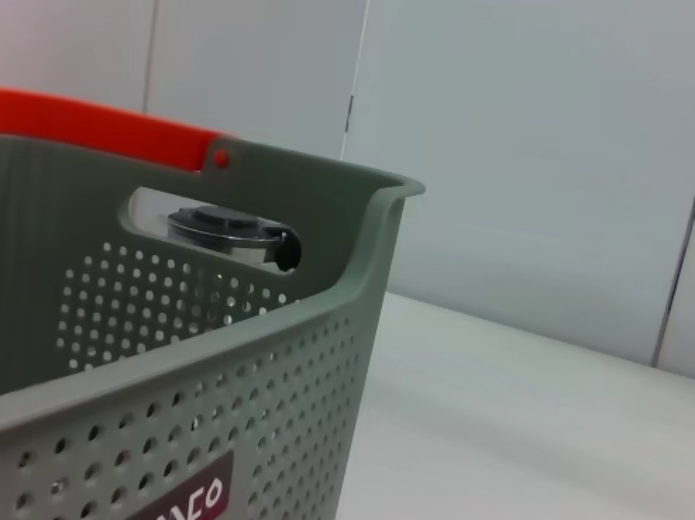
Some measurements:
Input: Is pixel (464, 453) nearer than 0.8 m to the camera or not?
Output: Yep
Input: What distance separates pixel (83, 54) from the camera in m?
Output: The camera is 0.573 m from pixel (83, 54).
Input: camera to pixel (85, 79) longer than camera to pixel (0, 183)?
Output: Yep
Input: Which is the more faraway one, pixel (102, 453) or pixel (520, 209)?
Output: Pixel (520, 209) is further away.
